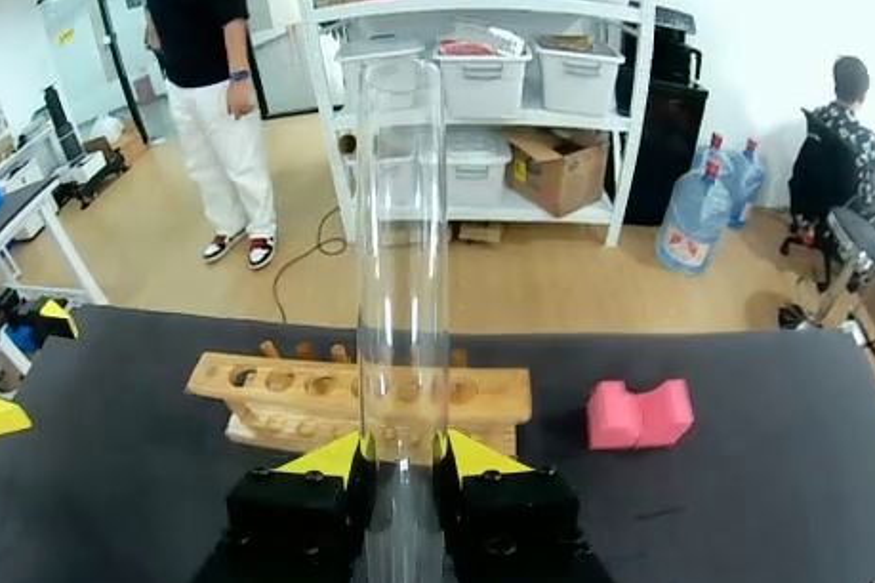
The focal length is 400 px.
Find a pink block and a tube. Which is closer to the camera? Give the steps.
Pink block: at (616, 425), depth ~ 26.3 cm
Tube: at (399, 159), depth ~ 10.3 cm
Comparison: 10.3 < 26.3
Closer: tube
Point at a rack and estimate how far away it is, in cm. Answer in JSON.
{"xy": [607, 16], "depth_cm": 96.3}
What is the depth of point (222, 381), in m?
0.263
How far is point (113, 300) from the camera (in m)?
1.702
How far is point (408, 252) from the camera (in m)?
0.101
